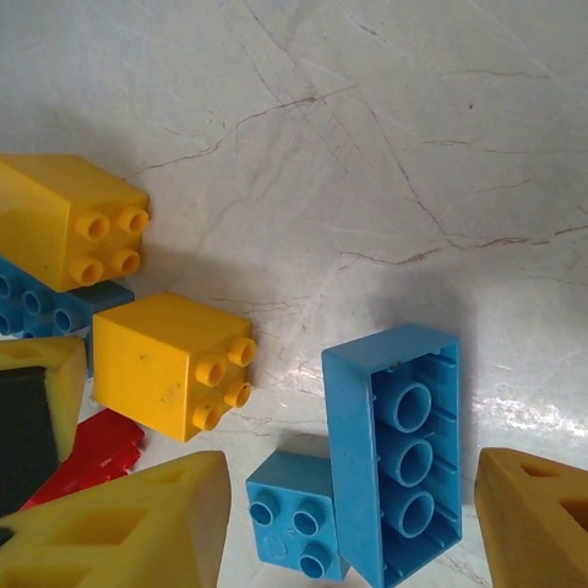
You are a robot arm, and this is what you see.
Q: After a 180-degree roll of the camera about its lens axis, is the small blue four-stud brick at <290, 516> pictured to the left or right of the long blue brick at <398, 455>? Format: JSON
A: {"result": "right"}
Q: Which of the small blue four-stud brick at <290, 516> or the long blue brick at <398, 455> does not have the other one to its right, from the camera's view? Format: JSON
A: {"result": "the long blue brick"}
